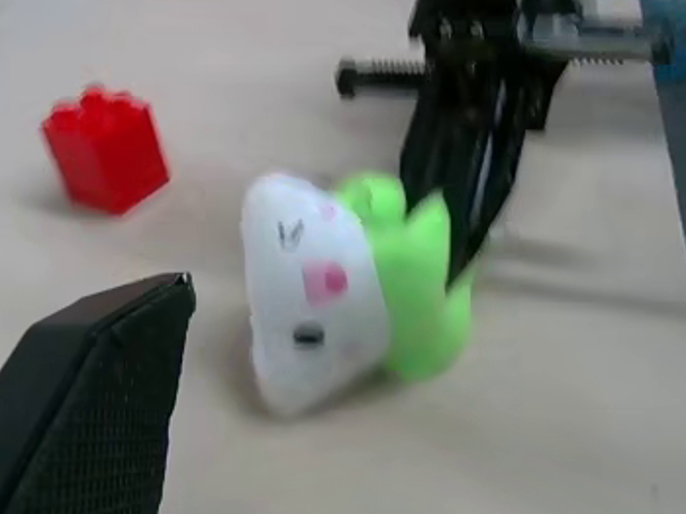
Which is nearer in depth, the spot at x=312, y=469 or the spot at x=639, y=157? The spot at x=312, y=469.
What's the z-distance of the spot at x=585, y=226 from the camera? Approx. 27.2 cm.
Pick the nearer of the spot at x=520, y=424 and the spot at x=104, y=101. The spot at x=520, y=424.
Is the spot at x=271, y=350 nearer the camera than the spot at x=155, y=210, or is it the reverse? The spot at x=271, y=350.
